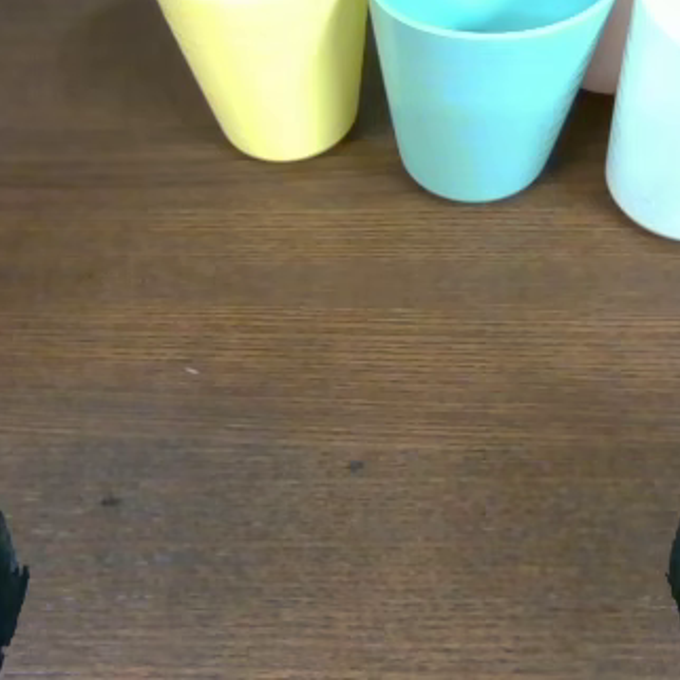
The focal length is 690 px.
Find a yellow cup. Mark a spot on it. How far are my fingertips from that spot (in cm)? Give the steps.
Where the fingertips would meet: at (347, 544), depth ≈ 9.5 cm
Yellow cup: at (277, 58), depth ≈ 22.7 cm
Ahead = object depth - fingertip depth = 22.7 - 9.5 = 13.2 cm
Right of the fingertips ≈ -2.5 cm
Down from the fingertips ≈ -11.5 cm
Total distance = √(ahead² + right² + down²) = √(13.2² + (-2.5)² + (-11.5)²) = 17.7 cm
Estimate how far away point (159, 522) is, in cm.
20.8
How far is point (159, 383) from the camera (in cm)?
23.3
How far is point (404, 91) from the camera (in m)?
0.219
